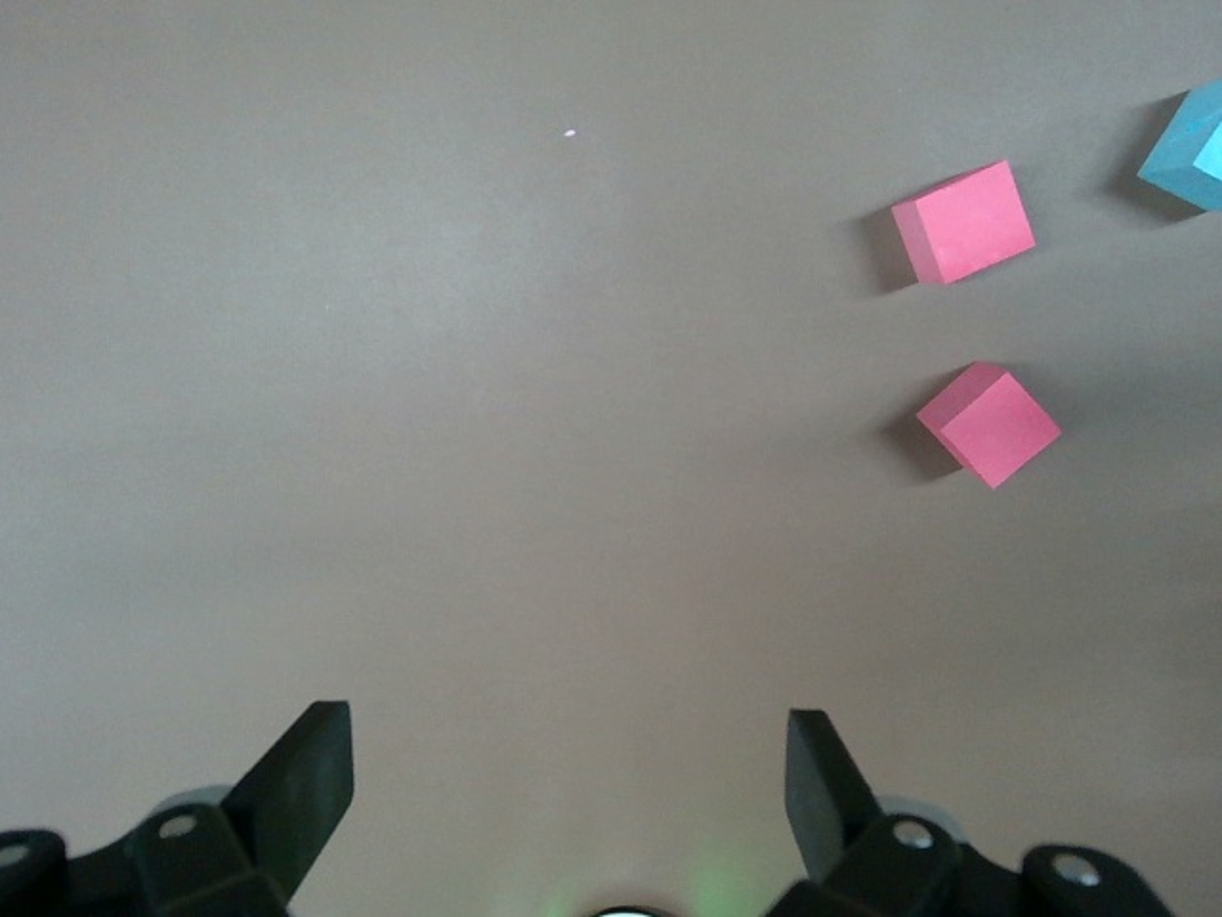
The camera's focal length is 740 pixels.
The pink-red block at column 995, row 428 width?
Answer: roughly 3.0 inches
